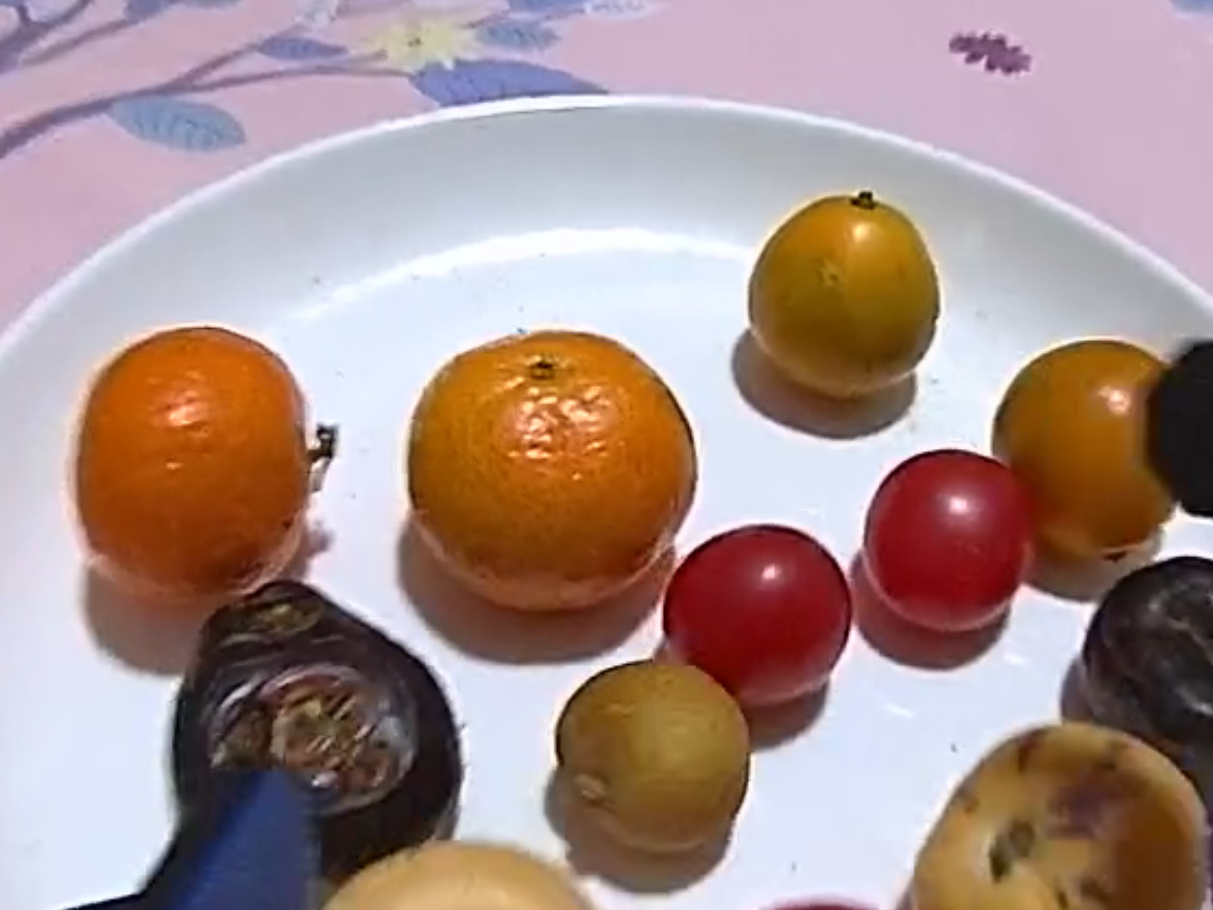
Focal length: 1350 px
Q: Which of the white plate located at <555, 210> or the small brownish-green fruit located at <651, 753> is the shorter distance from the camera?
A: the small brownish-green fruit
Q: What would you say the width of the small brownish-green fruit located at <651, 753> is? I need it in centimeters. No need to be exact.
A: 3 centimeters
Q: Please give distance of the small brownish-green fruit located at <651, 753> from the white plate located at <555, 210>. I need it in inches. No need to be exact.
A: 6 inches
